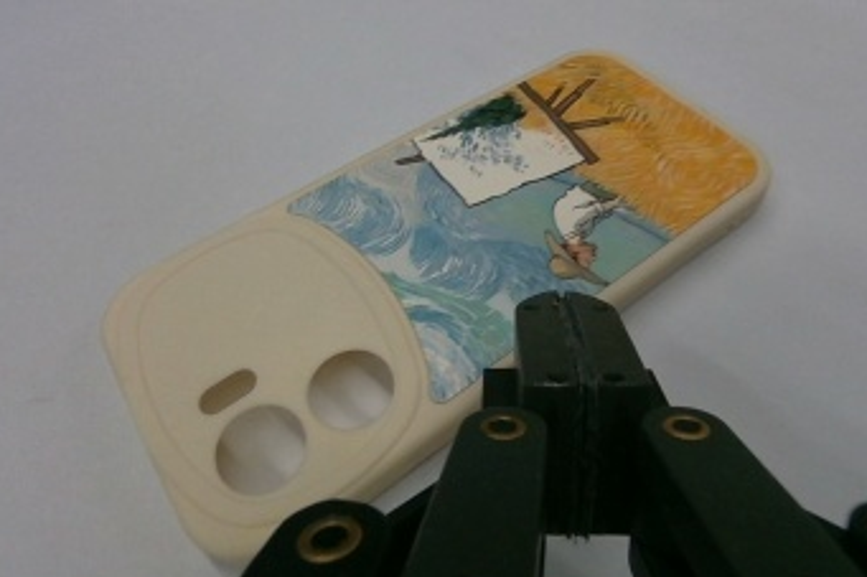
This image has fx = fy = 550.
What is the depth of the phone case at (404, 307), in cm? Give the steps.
Real size ≈ 16.9 cm
Opposite edges: (146, 441), (736, 136)
Size in pixels = √((736 − 146)² + (441 − 136)²) = 664 px
Depth = focal length × real size / size in pixels = 550 × 16.9 / 664 = 14.0 cm
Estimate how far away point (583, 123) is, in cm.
16.4
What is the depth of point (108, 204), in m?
0.166
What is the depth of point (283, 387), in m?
0.122
